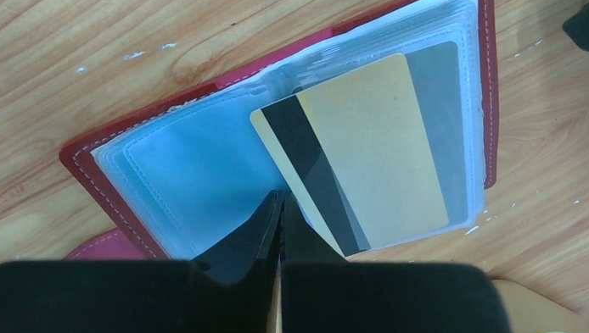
distance camera the grey card located at (440,119) 12.8 centimetres
Is the spot at pixel (180,88) less than 20 centimetres out from the lens? Answer yes or no. yes
how far away is the grey card located at (440,119) from the spot at pixel (588,14) 6.0 centimetres
